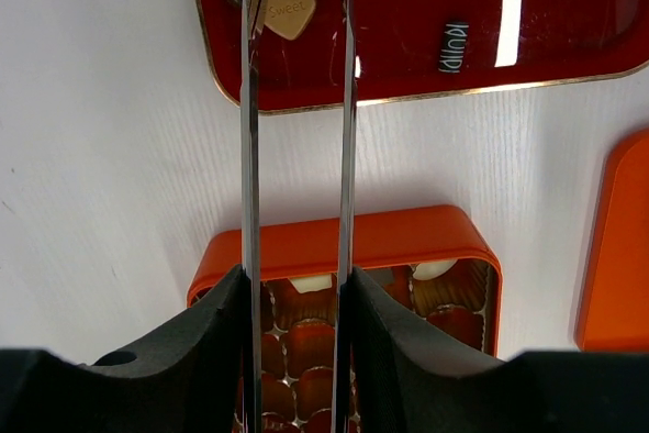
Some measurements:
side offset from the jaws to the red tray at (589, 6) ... 15.2 cm right
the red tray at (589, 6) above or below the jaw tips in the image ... above
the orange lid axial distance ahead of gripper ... 7.1 cm
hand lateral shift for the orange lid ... 23.4 cm right
